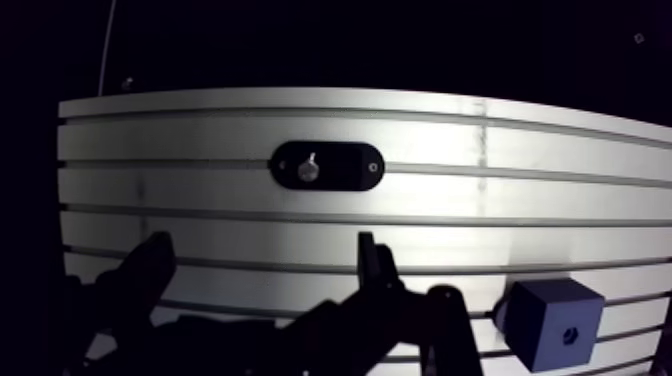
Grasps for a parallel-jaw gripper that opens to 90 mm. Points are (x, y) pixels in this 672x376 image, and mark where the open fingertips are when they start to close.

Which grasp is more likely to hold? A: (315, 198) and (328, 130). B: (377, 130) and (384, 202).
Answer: A

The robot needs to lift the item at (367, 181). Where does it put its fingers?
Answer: [[327, 201], [328, 129]]

